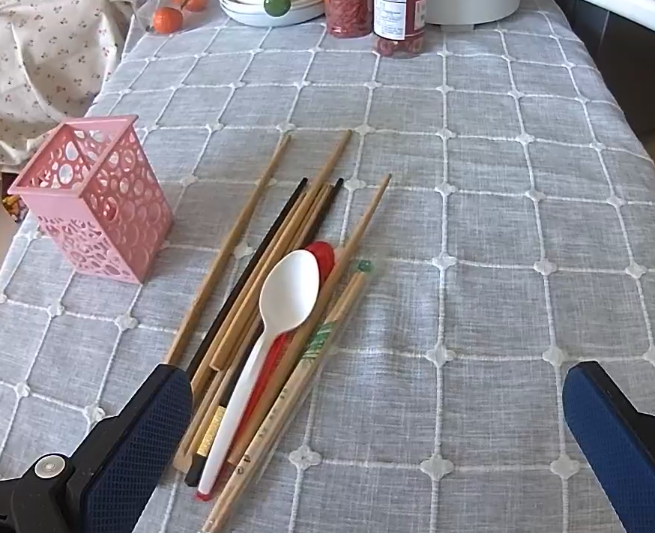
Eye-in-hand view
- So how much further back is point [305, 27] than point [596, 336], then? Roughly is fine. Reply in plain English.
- I'd say 26 centimeters.
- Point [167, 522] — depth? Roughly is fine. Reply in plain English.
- It's 22 centimeters away.
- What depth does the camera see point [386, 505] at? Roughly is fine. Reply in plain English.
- Close to 22 centimeters.
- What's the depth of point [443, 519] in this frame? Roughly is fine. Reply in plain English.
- Roughly 21 centimeters from the viewpoint.
